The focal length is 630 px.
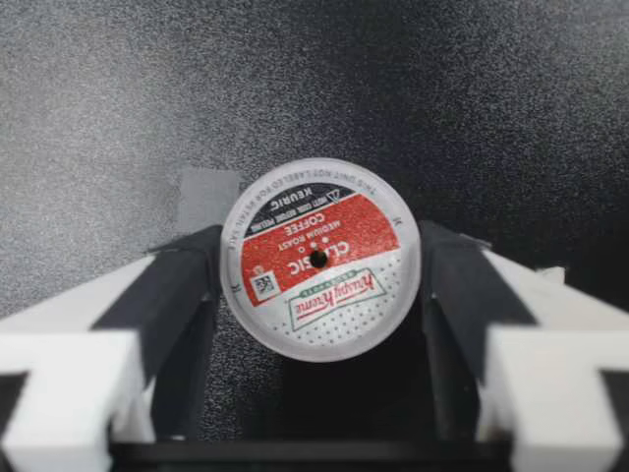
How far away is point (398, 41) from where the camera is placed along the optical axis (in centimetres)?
19.7

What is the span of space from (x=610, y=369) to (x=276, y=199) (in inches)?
3.56

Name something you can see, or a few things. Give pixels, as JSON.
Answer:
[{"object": "coffee capsule", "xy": [318, 259]}]

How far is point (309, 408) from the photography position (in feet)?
0.629

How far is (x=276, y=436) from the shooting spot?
19.1 cm

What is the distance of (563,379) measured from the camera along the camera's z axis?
6.2cm

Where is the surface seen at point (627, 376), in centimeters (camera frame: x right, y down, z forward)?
(3.2, 1.3, 6.2)

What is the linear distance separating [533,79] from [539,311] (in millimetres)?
140

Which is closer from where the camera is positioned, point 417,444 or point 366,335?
point 417,444

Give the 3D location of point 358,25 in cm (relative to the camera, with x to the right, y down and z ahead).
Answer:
(1.5, -7.0, 19.8)

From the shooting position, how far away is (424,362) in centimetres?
19.0

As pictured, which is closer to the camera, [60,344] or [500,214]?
[60,344]

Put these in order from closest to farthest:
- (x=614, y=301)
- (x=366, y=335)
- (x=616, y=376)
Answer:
(x=616, y=376)
(x=366, y=335)
(x=614, y=301)

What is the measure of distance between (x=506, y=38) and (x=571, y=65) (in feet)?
0.071

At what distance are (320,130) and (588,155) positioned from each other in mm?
83

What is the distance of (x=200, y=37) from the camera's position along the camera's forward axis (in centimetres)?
19.9

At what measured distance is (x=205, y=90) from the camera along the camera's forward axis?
198 mm

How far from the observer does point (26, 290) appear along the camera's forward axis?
19.7 centimetres
